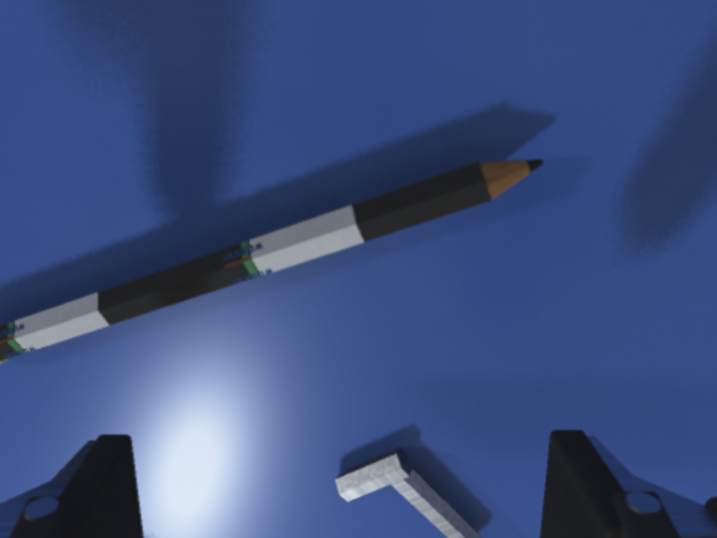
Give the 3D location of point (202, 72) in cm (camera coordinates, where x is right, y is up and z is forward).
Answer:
(-2.5, 3.2, 9.9)

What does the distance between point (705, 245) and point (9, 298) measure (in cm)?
13.9

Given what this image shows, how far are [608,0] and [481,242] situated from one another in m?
0.046

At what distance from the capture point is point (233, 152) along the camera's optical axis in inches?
4.22

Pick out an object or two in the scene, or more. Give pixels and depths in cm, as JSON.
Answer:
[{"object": "pencil", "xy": [239, 263], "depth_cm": 11.2}, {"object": "hex key", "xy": [415, 490], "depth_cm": 15.4}]

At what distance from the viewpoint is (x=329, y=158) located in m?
0.108

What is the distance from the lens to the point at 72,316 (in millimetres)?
120

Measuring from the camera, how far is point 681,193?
11.3 centimetres

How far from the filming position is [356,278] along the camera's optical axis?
0.406 feet

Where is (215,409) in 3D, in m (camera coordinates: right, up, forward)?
(-0.034, -0.033, 0.146)

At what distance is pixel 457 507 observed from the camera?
0.169 m

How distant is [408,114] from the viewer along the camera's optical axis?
0.104 m

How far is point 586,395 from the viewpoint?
0.144 m

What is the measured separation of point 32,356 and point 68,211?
0.042m
